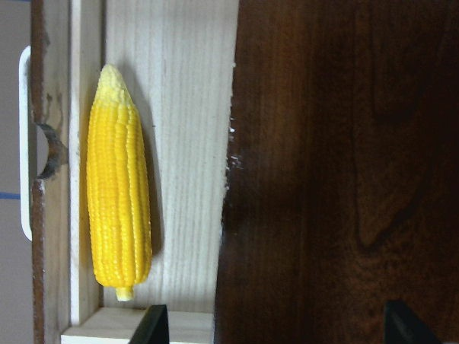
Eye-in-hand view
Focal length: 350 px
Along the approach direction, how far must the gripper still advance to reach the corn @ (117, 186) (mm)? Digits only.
131

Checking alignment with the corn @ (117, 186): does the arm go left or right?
left

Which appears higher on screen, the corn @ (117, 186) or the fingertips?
the corn @ (117, 186)

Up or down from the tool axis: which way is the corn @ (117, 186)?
up

